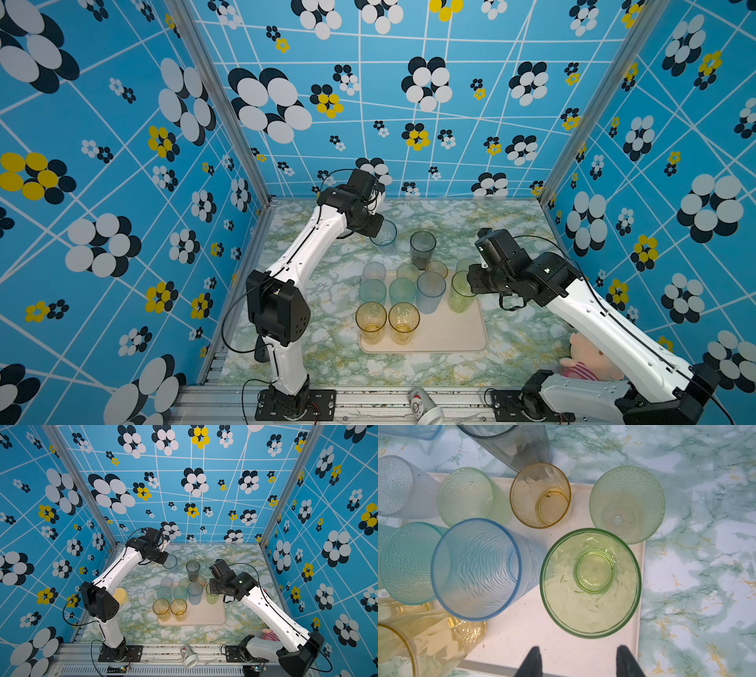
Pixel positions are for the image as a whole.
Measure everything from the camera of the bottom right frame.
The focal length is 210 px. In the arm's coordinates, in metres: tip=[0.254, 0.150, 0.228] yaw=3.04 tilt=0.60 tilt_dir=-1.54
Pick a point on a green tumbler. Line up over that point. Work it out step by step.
Green tumbler: at (591, 582)
Where the gripper would land: (588, 594)
Gap right in the image ≈ 0.004 m
Gap up in the image ≈ 0.016 m
Image right, in the arm's axes = (cos(yaw), sin(yaw)) = (cos(3.04), sin(3.04)) = (-0.995, 0.101)
Image up, in the arm's axes = (-sin(yaw), cos(yaw)) = (-0.101, -0.995)
Move = gap right × image right + gap up × image up = 0.004 × (-0.995, 0.101) + 0.016 × (-0.101, -0.995) = (-0.006, -0.016) m
Target = tip + move = (0.254, 0.150) + (-0.006, -0.016) = (0.248, 0.134) m
Length of the move = √((-0.006)² + (-0.016)²) = 0.017 m
Lined up before moving (within 0.02 m)? 0.017 < 0.02, so yes
